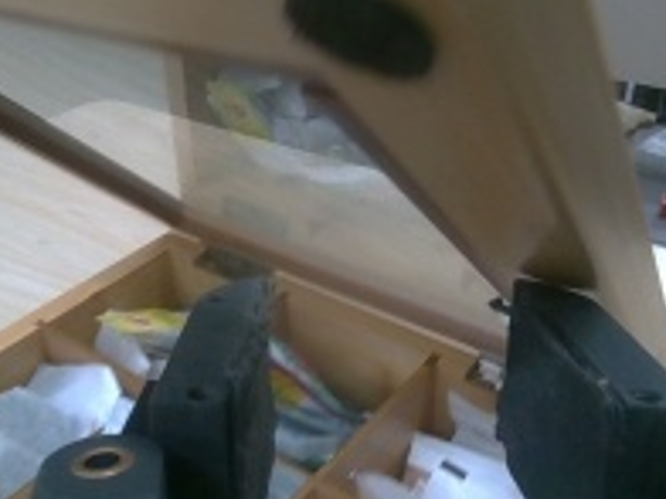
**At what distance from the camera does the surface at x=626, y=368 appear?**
I'd estimate 76 millimeters.

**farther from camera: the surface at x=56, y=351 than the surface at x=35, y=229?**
no

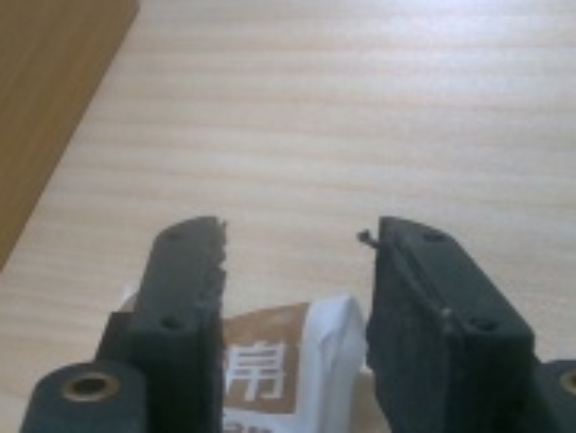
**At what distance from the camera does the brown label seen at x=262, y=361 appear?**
I'd estimate 116 millimeters.

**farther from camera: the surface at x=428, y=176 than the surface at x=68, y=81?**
no

